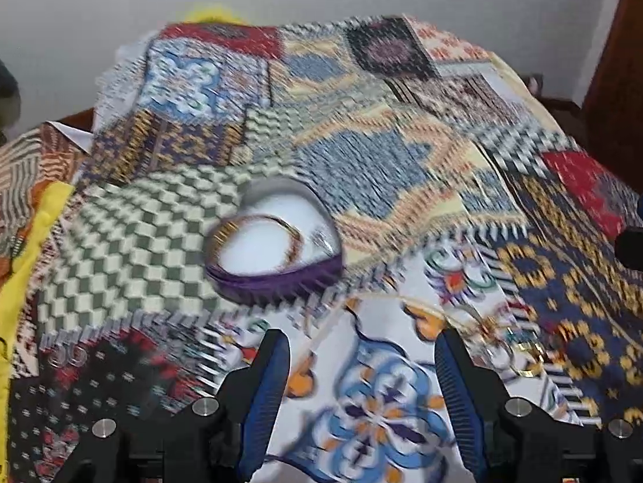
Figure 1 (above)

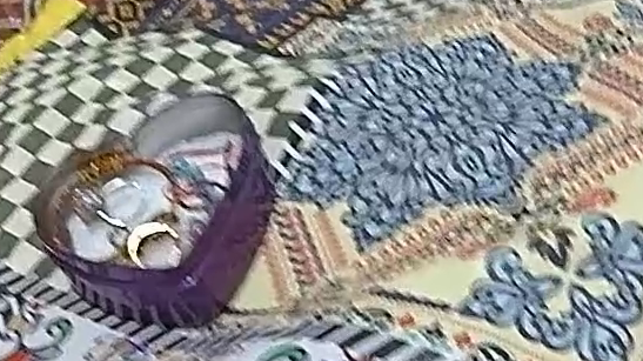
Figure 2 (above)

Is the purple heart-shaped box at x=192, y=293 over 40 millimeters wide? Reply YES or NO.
YES
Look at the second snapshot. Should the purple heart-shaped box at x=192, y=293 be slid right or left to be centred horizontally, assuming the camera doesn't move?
right
